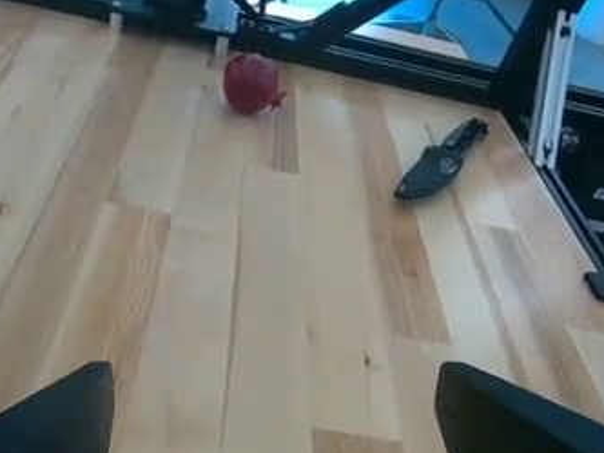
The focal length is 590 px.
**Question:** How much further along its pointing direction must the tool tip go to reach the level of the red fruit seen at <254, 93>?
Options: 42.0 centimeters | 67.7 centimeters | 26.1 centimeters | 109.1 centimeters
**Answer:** 42.0 centimeters

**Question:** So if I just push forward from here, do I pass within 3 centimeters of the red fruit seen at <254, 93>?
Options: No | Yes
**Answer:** No

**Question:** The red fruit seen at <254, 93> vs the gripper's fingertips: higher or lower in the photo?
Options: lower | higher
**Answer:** higher

